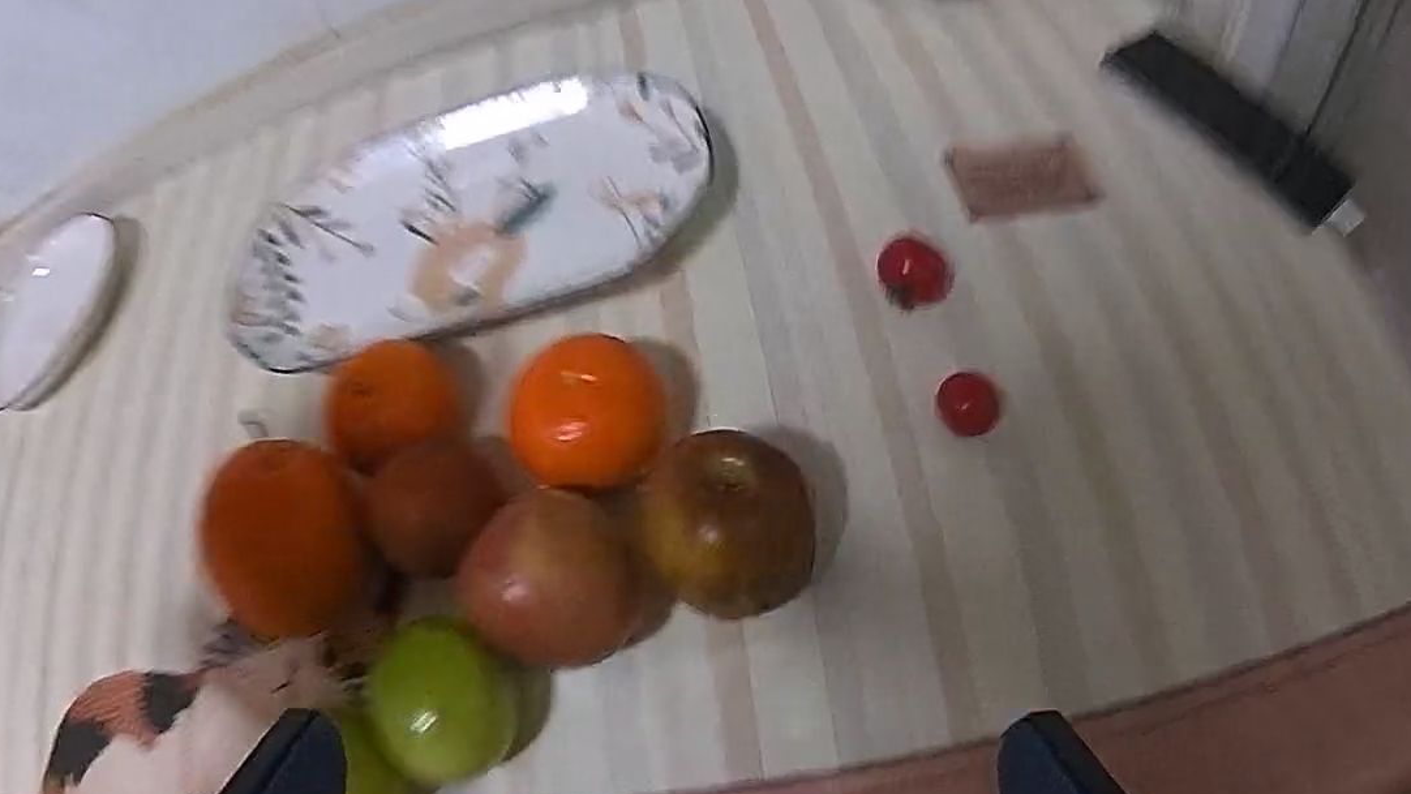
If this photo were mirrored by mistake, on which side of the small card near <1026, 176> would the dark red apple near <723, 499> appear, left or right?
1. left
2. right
2.

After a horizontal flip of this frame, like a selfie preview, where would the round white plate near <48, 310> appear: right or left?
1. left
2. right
2.

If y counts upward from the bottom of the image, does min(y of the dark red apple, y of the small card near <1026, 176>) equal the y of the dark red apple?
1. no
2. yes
2.

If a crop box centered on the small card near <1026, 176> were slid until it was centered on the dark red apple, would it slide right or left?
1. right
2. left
2.

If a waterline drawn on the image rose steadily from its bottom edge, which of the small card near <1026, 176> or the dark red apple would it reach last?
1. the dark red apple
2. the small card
2.

